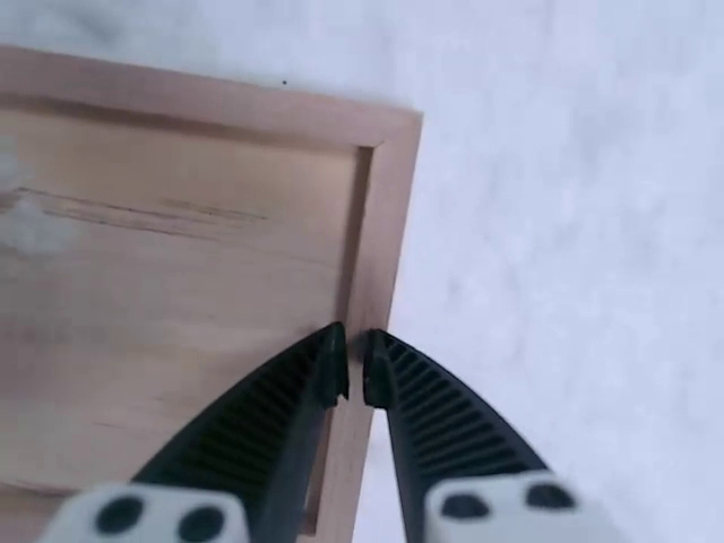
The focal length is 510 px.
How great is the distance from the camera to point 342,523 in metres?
0.150

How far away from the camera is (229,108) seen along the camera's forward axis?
0.122m

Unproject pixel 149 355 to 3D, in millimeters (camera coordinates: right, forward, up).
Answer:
(-61, 139, -23)

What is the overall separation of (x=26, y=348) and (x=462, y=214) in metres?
0.122

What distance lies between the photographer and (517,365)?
0.148 meters

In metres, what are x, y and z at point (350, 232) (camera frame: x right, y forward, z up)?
(-0.007, 0.132, 0.010)

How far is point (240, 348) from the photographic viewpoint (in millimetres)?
139

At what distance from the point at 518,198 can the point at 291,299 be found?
6.7 centimetres

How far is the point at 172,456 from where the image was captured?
86 mm

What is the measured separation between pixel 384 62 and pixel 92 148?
0.074 metres

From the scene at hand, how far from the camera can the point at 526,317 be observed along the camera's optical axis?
0.474 ft

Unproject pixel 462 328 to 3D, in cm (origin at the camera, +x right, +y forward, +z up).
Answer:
(2.4, 14.4, -1.6)

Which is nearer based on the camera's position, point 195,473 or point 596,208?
point 195,473

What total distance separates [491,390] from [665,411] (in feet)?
0.174

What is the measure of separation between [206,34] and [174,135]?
0.026 m

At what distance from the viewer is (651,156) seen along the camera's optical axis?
0.136m

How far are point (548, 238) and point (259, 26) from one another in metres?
0.092

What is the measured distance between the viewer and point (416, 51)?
0.128 metres

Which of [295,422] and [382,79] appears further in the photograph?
[382,79]

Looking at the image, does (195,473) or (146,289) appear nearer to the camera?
(195,473)

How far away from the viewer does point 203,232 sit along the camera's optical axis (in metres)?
0.131
